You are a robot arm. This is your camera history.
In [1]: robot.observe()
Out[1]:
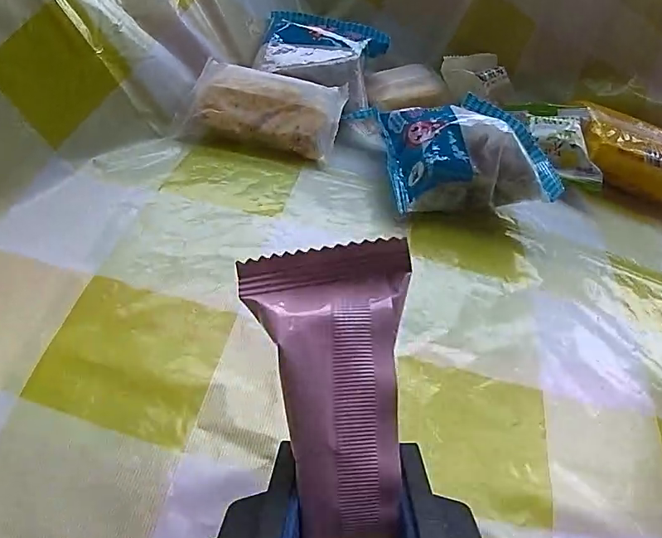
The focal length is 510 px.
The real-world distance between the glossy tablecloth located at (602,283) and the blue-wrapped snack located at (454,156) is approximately 9.7 centimetres.
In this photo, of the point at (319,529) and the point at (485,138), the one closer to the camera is the point at (319,529).
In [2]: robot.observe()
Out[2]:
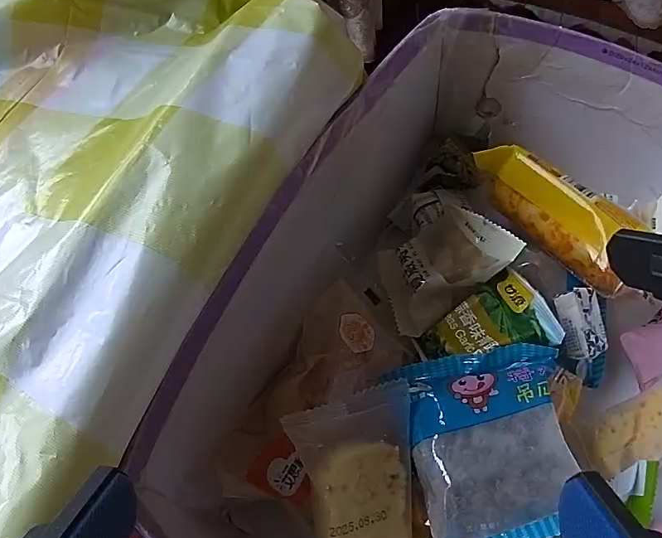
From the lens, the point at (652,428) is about 21.7 centimetres away.
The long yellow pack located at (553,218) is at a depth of 25.0 centimetres.
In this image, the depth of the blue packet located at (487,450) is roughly 17.3 centimetres.
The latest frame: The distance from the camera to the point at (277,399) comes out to 21.3 centimetres.
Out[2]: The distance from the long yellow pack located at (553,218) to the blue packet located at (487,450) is 13.4 centimetres.
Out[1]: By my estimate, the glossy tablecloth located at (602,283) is 22.7 centimetres from the camera.
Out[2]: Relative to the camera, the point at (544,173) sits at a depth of 25.5 centimetres.
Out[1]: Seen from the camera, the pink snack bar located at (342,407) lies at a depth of 9.4 centimetres.
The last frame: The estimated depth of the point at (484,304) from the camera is 23.2 centimetres.
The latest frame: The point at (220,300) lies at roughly 17.7 centimetres from the camera.
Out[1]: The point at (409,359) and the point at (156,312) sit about 8.7 centimetres from each other.
